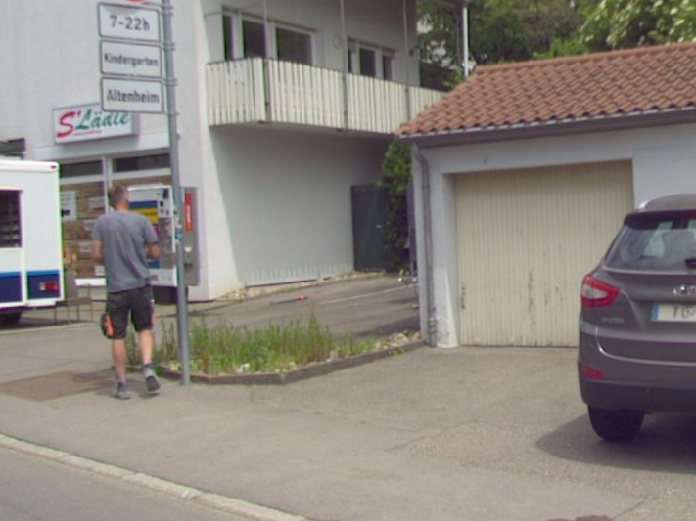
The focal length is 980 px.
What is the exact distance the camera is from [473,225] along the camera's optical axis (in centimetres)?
1158

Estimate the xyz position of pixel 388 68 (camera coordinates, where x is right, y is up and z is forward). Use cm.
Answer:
(113, 504, 2643)

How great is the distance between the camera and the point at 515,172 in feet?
36.8

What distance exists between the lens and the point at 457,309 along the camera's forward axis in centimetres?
1165

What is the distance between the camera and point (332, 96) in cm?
2130

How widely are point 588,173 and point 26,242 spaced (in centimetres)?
1051

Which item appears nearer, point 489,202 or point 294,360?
point 294,360

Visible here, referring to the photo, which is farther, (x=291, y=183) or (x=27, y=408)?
(x=291, y=183)

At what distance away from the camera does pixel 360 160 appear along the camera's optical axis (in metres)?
24.5

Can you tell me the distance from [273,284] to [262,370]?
11883 millimetres

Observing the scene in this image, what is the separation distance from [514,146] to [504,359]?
235cm

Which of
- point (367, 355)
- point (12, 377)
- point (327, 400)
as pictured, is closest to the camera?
point (327, 400)

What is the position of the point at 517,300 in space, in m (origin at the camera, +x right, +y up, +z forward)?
(1.99, -0.46, 11.27)

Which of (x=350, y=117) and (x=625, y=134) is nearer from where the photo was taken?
(x=625, y=134)

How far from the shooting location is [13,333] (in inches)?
694

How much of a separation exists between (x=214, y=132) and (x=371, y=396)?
12.5 m

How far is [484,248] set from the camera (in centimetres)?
1150

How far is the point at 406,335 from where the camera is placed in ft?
39.4

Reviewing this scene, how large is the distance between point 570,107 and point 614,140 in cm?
72

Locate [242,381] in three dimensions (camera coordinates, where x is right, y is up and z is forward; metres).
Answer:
(-0.98, -1.13, 9.66)

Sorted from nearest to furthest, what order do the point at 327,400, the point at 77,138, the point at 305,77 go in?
1. the point at 327,400
2. the point at 305,77
3. the point at 77,138

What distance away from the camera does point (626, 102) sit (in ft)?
33.8

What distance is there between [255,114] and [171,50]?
9.87 metres
